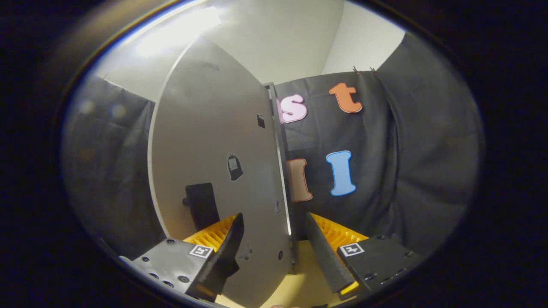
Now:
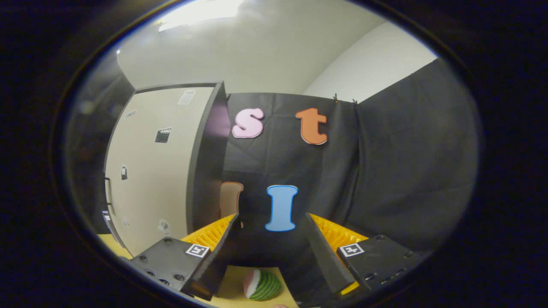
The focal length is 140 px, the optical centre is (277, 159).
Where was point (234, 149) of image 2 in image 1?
[289, 132]
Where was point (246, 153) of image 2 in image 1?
[301, 131]
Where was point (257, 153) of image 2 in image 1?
[312, 128]
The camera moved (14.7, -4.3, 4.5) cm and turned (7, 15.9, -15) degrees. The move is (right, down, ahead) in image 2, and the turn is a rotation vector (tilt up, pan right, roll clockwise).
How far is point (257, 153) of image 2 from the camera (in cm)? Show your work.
Match in image 1: (312, 128)
Lens distortion: too large to triangulate
Estimated depth ≈ 93.1 cm
